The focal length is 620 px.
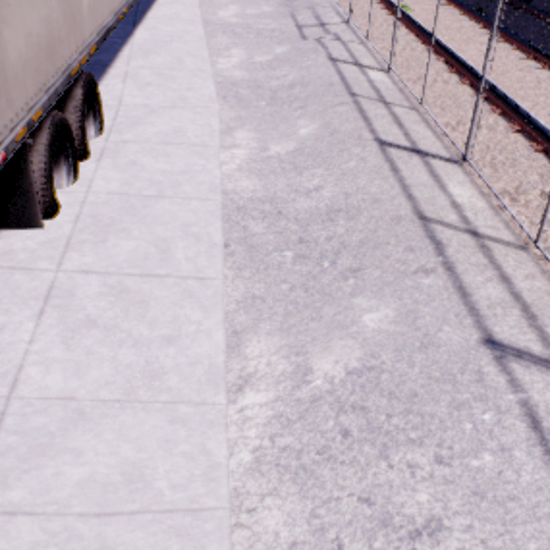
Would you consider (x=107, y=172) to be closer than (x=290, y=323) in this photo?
No

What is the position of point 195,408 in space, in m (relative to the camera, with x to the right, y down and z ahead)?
(-0.44, 0.79, 3.74)

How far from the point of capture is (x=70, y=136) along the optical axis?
6.01 meters

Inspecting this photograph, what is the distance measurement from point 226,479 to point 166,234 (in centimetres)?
265

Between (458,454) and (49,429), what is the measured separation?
236cm

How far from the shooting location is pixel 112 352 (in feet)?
13.6

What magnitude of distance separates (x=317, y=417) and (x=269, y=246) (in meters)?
2.58

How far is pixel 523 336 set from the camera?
462cm

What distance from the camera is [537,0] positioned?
18.7 metres

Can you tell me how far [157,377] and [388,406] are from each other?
4.87 feet

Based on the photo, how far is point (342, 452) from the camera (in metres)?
3.72

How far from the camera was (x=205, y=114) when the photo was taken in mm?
8034

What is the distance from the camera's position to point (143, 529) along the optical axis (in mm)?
3060

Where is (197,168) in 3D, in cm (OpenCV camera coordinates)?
(-77, -112, 662)

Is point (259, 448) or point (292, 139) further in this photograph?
point (292, 139)

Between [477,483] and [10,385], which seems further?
[10,385]

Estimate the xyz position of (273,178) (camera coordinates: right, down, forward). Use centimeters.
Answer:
(2, -119, 762)

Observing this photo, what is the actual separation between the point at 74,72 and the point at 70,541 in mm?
4437

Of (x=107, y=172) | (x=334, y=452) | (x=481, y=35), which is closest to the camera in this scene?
(x=334, y=452)

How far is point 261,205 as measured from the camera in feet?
23.0

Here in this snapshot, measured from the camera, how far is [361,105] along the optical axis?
923 centimetres

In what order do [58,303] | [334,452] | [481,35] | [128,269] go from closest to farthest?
[334,452], [58,303], [128,269], [481,35]

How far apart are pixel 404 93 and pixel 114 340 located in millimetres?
7313
